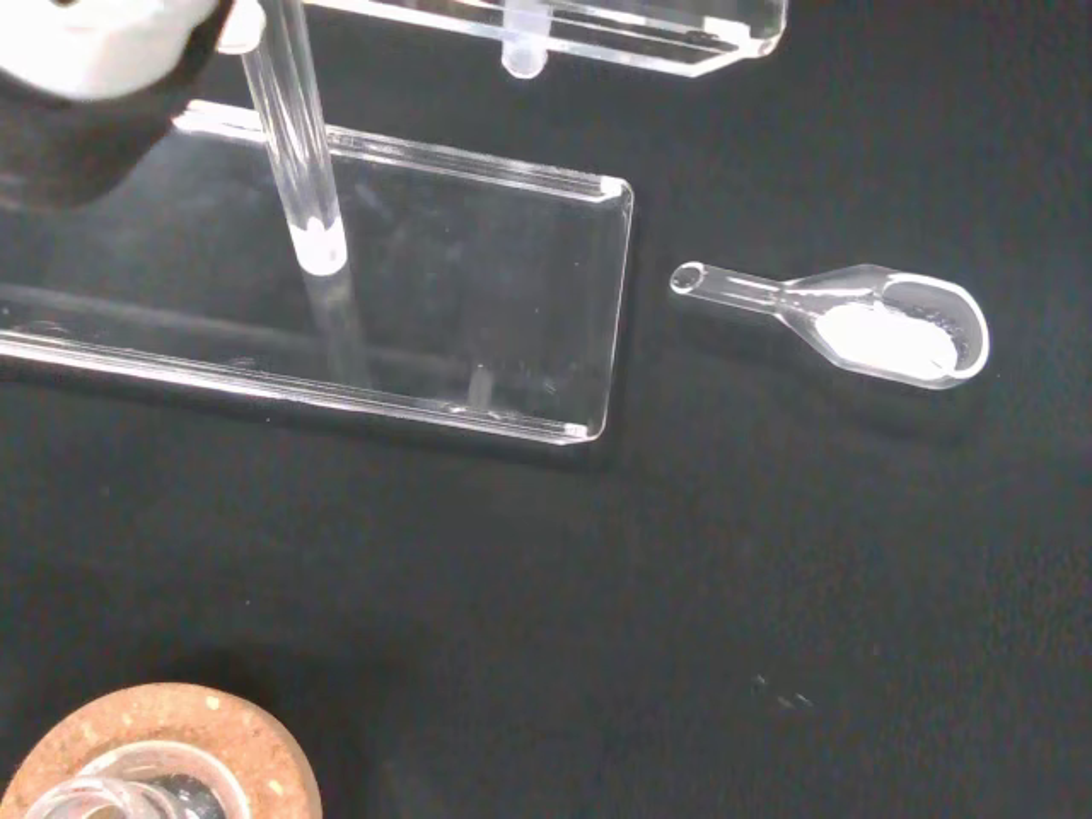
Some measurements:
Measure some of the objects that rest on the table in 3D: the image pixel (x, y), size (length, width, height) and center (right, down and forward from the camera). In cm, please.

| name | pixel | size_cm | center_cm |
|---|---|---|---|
| glass weighing scoop | [922, 331] | [10.4, 3.2, 2.1] | [9.5, -3.2, 34.8] |

